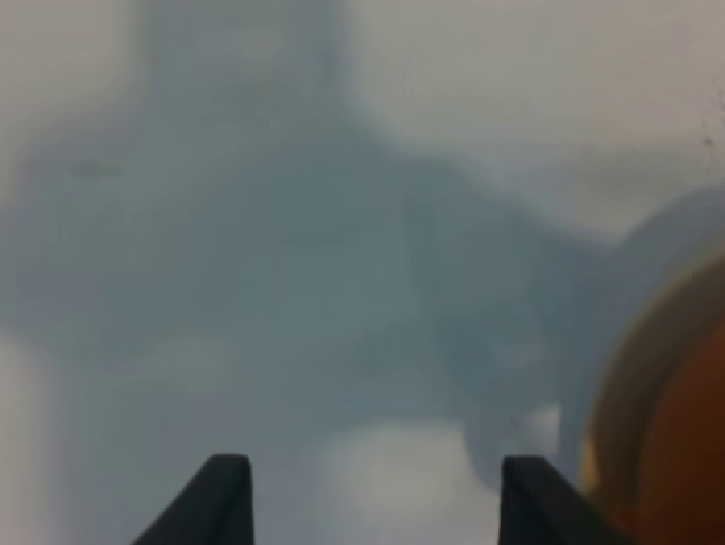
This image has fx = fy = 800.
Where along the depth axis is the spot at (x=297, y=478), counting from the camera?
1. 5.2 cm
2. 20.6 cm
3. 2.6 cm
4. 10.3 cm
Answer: 2
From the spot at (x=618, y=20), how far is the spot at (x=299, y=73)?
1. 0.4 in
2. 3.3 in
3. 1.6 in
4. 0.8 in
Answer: 2
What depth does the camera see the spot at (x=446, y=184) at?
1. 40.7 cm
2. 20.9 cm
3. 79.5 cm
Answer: 2
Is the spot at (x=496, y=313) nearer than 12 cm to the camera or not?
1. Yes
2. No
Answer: 2
